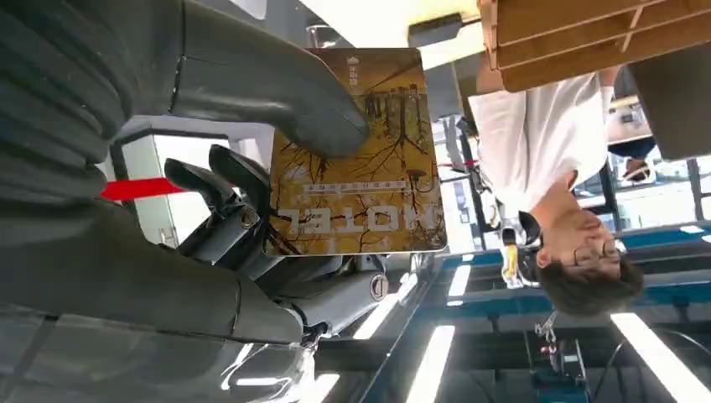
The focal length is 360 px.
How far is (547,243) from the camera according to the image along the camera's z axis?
948 millimetres

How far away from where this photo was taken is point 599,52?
0.314 meters

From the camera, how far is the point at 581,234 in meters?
0.879

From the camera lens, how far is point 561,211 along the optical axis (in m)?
0.930

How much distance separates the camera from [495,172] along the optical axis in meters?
0.901

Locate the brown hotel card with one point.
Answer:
(360,158)

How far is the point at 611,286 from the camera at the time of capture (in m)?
0.875

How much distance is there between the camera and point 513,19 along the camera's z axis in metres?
0.286

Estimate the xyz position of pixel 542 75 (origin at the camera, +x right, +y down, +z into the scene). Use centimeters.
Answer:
(17.1, -11.9, 33.1)

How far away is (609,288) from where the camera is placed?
2.868ft

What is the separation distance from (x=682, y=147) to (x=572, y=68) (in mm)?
124

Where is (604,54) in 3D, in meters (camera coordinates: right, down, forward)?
(0.217, -0.130, 0.313)
